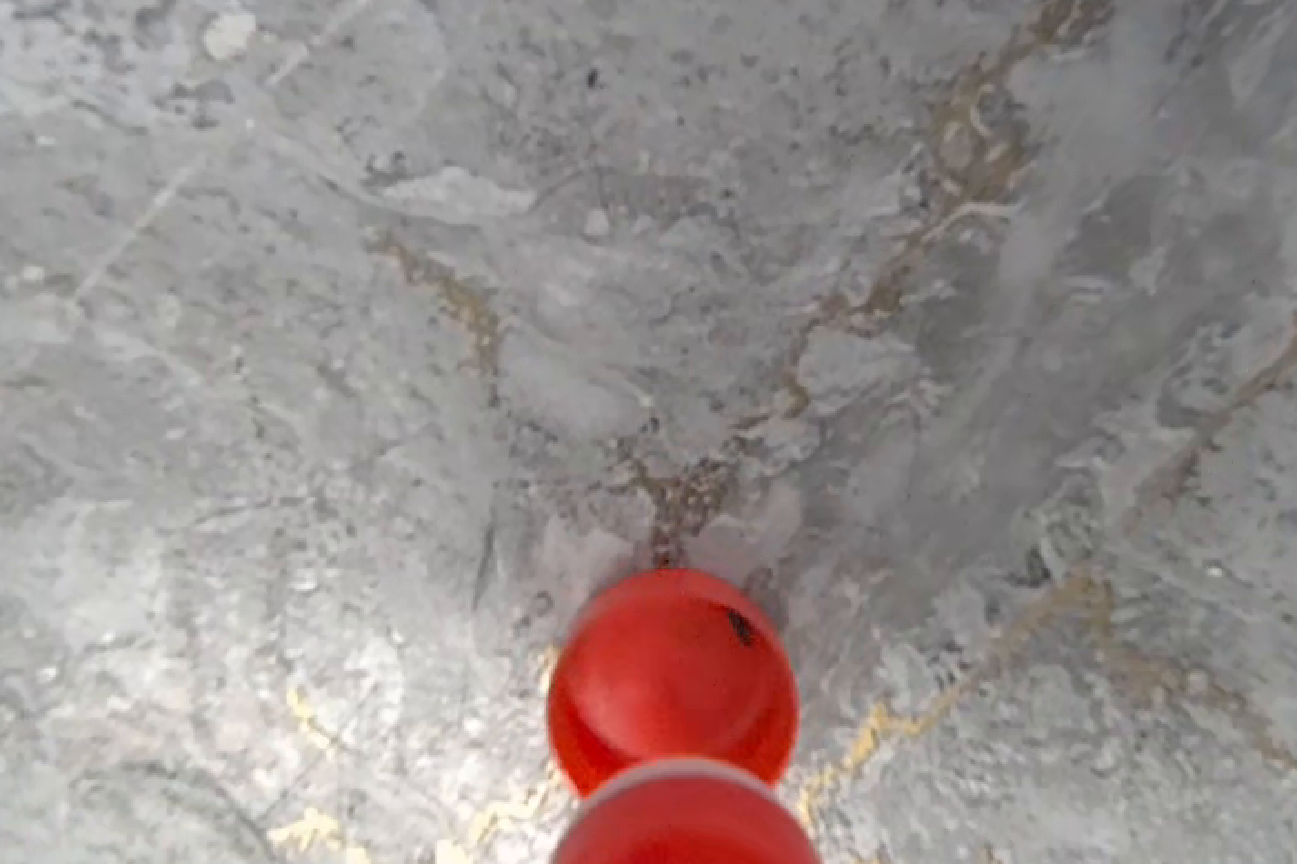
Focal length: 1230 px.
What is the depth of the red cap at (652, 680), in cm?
12.9
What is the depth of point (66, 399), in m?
0.126
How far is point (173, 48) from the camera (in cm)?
12.0
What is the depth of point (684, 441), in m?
0.130
